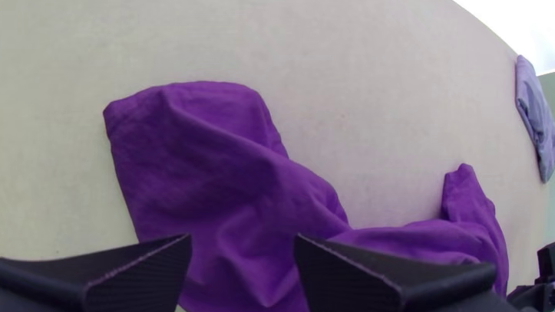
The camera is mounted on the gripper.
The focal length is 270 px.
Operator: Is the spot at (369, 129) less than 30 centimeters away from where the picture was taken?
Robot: yes
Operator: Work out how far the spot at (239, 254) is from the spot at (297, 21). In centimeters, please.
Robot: 21.4 centimeters
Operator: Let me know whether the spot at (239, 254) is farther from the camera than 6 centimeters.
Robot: yes
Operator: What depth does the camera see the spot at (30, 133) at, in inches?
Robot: 6.2 inches
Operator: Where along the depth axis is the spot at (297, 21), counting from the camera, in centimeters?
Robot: 23.5 centimeters
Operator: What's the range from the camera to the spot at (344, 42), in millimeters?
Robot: 248 millimeters
